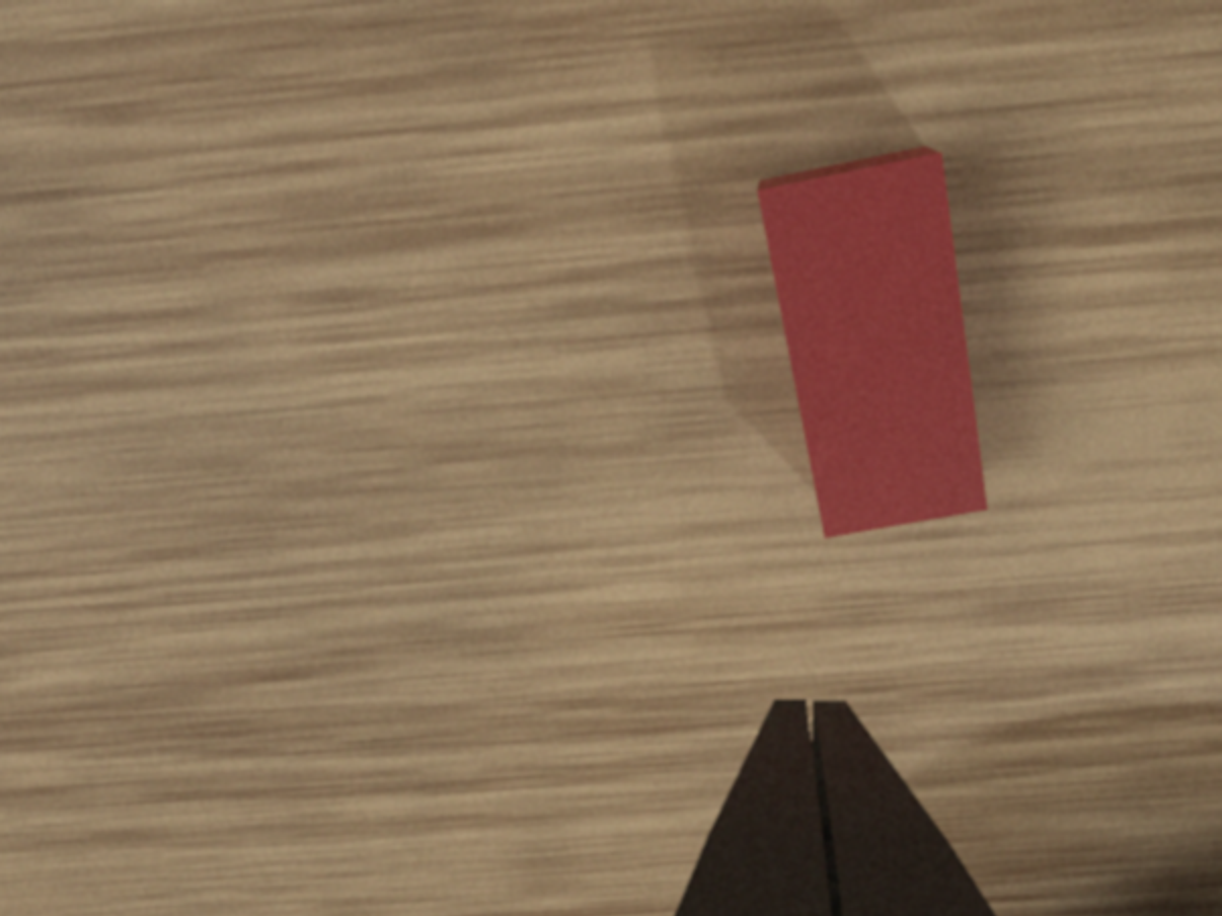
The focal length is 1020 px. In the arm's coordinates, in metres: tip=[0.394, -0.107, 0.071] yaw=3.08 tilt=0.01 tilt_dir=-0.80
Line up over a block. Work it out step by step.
Block: pixel (876, 339)
Where the gripper would land: (794, 435)
Error right in the picture ≈ 0.012 m
Error up in the picture ≈ 0.025 m
Picture right, in the arm's axes = (cos(yaw), sin(yaw)) = (cos(3.08), sin(3.08)) = (-0.998, 0.062)
Picture up, in the arm's axes = (-sin(yaw), cos(yaw)) = (-0.062, -0.998)
Move = error right × picture right + error up × picture up = 0.012 × (-0.998, 0.062) + 0.025 × (-0.062, -0.998) = (-0.014, -0.024) m
Target = tip + move = (0.394, -0.107) + (-0.014, -0.024) = (0.380, -0.131) m
Distance to move = √((-0.014)² + (-0.024)²) = 0.028 m
Lined up before moving (within 0.02 m)? 0.028 ≥ 0.02, so no
